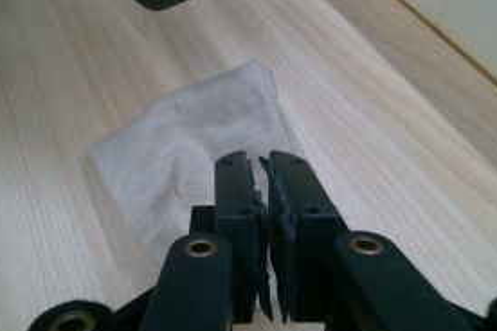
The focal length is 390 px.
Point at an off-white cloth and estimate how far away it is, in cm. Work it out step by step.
Position in the image: (220, 117)
Opposite edges: (120, 209), (276, 101)
Size in the image = sqrt((276 - 120)**2 + (209 - 101)**2) = 190 px
True size ~ 9.2 cm
Distance = focal length * true size / size in the image = 390 * 9.2 / 190 = 18.9 cm
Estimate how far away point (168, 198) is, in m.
0.173
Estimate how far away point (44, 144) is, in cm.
19.2
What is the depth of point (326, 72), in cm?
21.8
